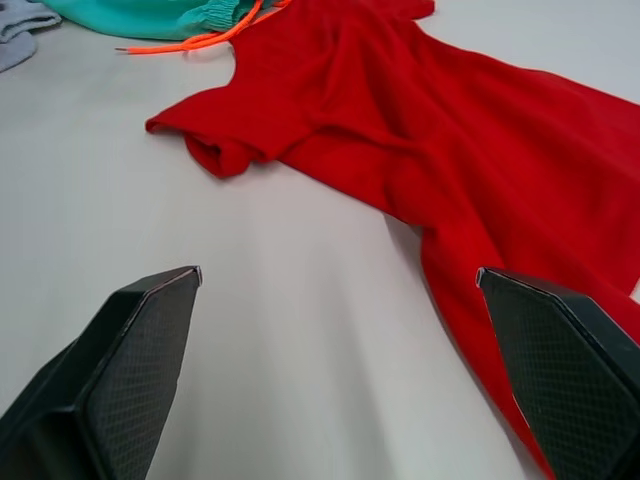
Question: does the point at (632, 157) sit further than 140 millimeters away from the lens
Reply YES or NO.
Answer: YES

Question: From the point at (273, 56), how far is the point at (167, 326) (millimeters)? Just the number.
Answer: 331

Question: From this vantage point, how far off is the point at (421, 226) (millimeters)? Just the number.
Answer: 215

